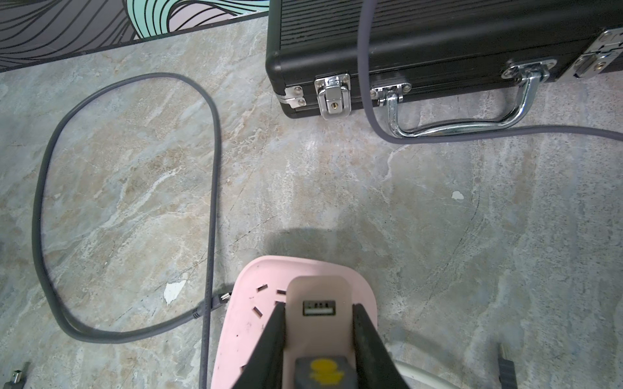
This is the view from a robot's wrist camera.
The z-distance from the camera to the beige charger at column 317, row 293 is 8.6 cm.
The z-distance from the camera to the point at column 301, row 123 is 22.6 cm.
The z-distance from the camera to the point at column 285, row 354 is 8.0 cm.
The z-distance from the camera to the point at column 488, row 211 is 17.2 cm.
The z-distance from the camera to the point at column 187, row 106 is 26.0 cm.
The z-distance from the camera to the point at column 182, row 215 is 21.2 cm.
